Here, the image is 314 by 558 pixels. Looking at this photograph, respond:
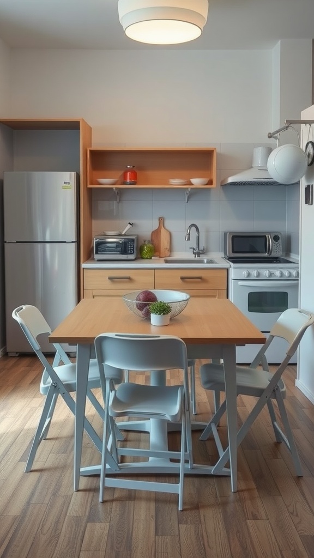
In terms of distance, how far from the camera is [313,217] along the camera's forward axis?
3609 mm

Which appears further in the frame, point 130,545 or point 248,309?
point 248,309

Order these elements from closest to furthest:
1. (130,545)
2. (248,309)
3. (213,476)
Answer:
(130,545), (213,476), (248,309)

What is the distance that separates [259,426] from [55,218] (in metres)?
2.51

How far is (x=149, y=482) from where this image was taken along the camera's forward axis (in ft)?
7.89

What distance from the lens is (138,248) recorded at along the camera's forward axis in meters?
5.18

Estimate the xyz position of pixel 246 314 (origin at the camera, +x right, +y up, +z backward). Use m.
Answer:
(0.75, -0.30, -4.55)

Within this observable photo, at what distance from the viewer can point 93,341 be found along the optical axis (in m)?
2.37

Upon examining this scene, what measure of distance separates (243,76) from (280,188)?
111cm

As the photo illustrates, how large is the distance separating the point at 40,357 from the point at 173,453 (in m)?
0.79

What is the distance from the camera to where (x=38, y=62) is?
5.04 meters

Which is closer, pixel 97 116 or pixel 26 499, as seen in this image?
pixel 26 499

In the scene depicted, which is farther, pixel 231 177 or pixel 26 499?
pixel 231 177

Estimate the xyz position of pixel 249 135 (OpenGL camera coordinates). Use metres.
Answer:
(0.87, 1.35, -5.08)

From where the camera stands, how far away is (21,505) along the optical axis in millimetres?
2320

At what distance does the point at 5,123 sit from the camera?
15.6 ft

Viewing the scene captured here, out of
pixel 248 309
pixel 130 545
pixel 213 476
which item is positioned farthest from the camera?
pixel 248 309

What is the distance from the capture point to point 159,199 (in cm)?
517

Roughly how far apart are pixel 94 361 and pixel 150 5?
198 cm

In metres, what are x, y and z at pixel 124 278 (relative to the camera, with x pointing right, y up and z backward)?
(-0.28, 0.01, -4.61)

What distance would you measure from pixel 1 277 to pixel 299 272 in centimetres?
259

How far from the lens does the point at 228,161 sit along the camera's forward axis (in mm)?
5082

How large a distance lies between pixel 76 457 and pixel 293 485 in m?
1.01
